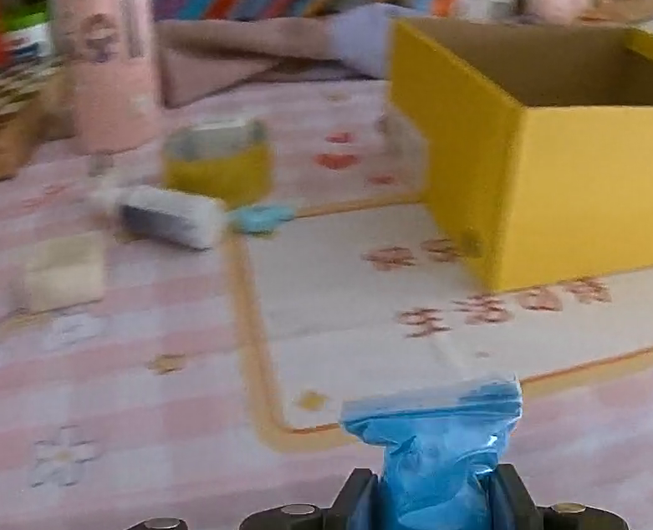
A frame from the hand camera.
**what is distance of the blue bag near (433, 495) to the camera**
0.128 m

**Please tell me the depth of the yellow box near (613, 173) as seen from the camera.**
0.329 m

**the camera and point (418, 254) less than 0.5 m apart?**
yep

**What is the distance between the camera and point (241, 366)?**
0.322 m

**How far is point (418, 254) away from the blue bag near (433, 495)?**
0.280 m

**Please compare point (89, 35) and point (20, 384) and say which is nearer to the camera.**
point (20, 384)

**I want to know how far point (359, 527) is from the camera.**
0.108 m

